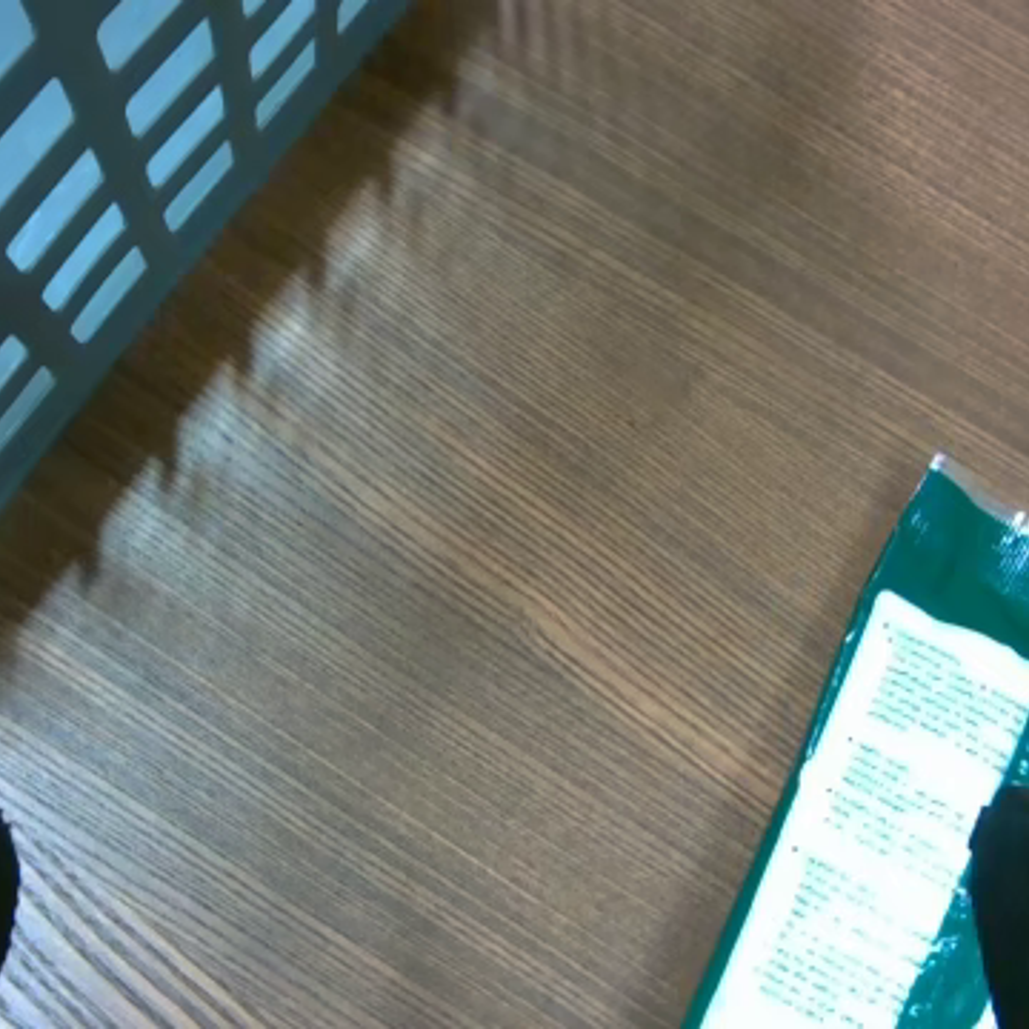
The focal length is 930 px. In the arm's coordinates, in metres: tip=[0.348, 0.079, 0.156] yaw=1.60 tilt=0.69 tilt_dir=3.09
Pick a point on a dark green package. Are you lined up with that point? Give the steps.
Dark green package: at (956, 718)
Where the gripper would land if it went straight down: (454, 773)
Offset right in the picture ≈ 0.142 m
Offset up in the picture ≈ 0.016 m
Picture right, in the arm's axes = (cos(yaw), sin(yaw)) = (cos(1.60), sin(1.60)) = (-0.029, 1.000)
Picture up, in the arm's axes = (-sin(yaw), cos(yaw)) = (-1.000, -0.029)
Move = offset right × picture right + offset up × picture up = 0.142 × (-0.029, 1.000) + 0.016 × (-1.000, -0.029) = (-0.020, 0.142) m
Target = tip + move = (0.348, 0.079) + (-0.020, 0.142) = (0.328, 0.221) m
Distance to move = √((-0.020)² + 0.142²) = 0.143 m
Lined up (within 0.02 m)? 0.143 ≥ 0.02, so no
